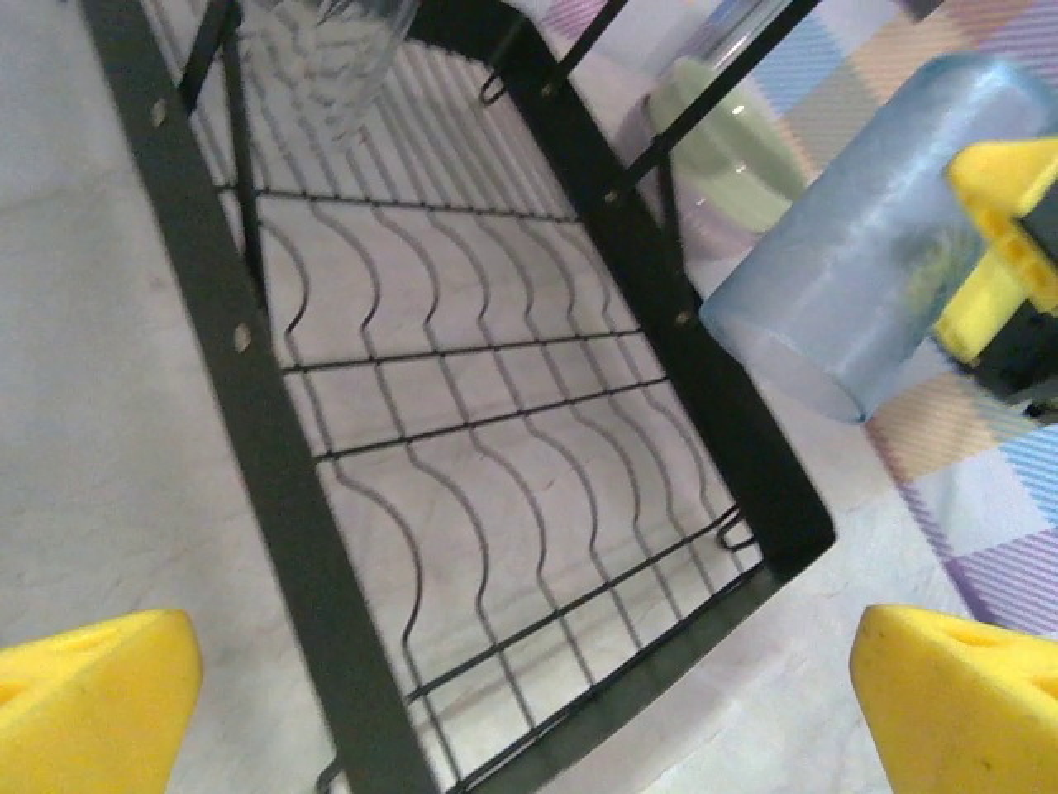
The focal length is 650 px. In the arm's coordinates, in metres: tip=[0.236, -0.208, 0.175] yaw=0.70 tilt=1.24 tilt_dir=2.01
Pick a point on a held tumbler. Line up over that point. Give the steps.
Held tumbler: pixel (860, 267)
Where the gripper would land: below the picture
Error right in the picture: about 0.138 m
Error up in the picture: about 0.161 m
Picture right, in the arm's axes = (cos(yaw), sin(yaw)) = (cos(0.70), sin(0.70)) = (0.765, 0.644)
Picture up, in the arm's axes = (-sin(yaw), cos(yaw)) = (-0.644, 0.765)
Move = error right * picture right + error up * picture up = 0.138 * (0.765, 0.644) + 0.161 * (-0.644, 0.765) = (0.002, 0.212) m
Target = tip + move = (0.236, -0.208) + (0.002, 0.212) = (0.238, 0.004) m
Distance to move = sqrt(0.002^2 + 0.212^2) = 0.212 m
Lined up already (within 0.02 m)? 0.212 >= 0.02, so no
